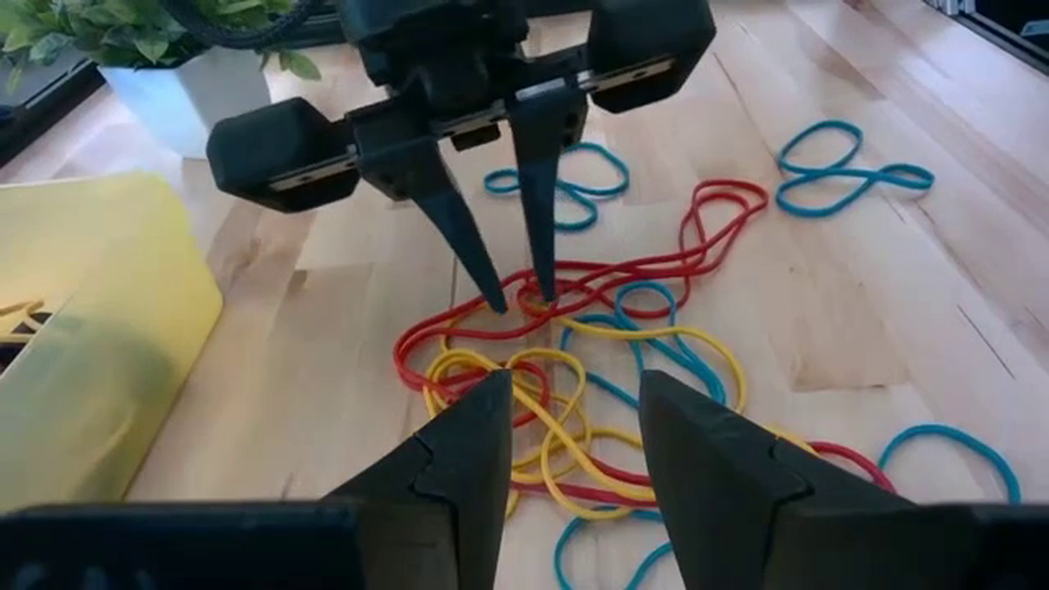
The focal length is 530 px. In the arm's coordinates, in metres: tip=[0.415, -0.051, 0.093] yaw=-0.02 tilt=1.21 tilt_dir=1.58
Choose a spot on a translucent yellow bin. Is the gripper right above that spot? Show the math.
Translucent yellow bin: pixel (115, 269)
Going straight down, the gripper lands at: (584, 559)
Gap right in the picture ≈ -0.163 m
Gap up in the picture ≈ 0.082 m
Picture right, in the arm's axes = (cos(yaw), sin(yaw)) = (cos(-0.02), sin(-0.02)) = (1.000, -0.020)
Picture up, in the arm's axes = (-sin(yaw), cos(yaw)) = (0.020, 1.000)
Move = gap right · picture right + gap up · picture up = -0.163 · (1.000, -0.020) + 0.082 · (0.020, 1.000) = (-0.161, 0.085) m
New position = tip + move = (0.415, -0.051) + (-0.161, 0.085) = (0.254, 0.034) m
Length of the move = √((-0.161)² + 0.085²) = 0.182 m
Lined up (within 0.02 m)? 0.182 ≥ 0.02, so no
